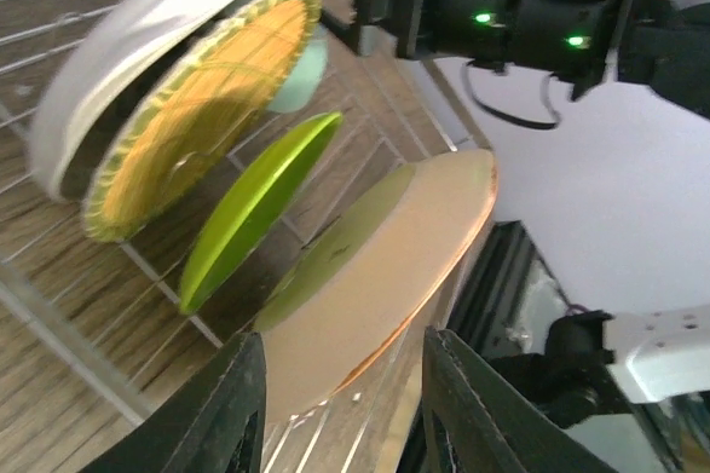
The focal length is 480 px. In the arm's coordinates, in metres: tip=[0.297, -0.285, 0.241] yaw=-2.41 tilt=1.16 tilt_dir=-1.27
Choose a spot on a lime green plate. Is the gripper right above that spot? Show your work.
Lime green plate: pixel (254, 203)
Spot straight below the gripper: (38, 430)
Offset right in the picture ≈ 0.032 m
Offset up in the picture ≈ 0.088 m
Picture right, in the arm's axes = (cos(yaw), sin(yaw)) = (cos(-2.41), sin(-2.41)) = (-0.744, -0.668)
Picture up, in the arm's axes = (-sin(yaw), cos(yaw)) = (0.668, -0.744)
Move = offset right × picture right + offset up × picture up = 0.032 × (-0.744, -0.668) + 0.088 × (0.668, -0.744) = (0.035, -0.087) m
New position = tip + move = (0.297, -0.285) + (0.035, -0.087) = (0.332, -0.372) m
Length of the move = √(0.035² + (-0.087)²) = 0.094 m
Lined up (within 0.02 m)? 0.094 ≥ 0.02, so no
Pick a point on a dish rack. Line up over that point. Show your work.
Dish rack: pixel (98, 303)
Spot straight below the gripper: (38, 430)
Offset right in the picture ≈ 0.013 m
Offset up in the picture ≈ 0.069 m
Picture right, in the arm's axes = (cos(yaw), sin(yaw)) = (cos(-2.41), sin(-2.41)) = (-0.744, -0.668)
Picture up, in the arm's axes = (-sin(yaw), cos(yaw)) = (0.668, -0.744)
Move = offset right × picture right + offset up × picture up = 0.013 × (-0.744, -0.668) + 0.069 × (0.668, -0.744) = (0.036, -0.060) m
New position = tip + move = (0.297, -0.285) + (0.036, -0.060) = (0.333, -0.345) m
Length of the move = √(0.036² + (-0.060)²) = 0.070 m
Already lined up (within 0.02 m)? 0.070 ≥ 0.02, so no
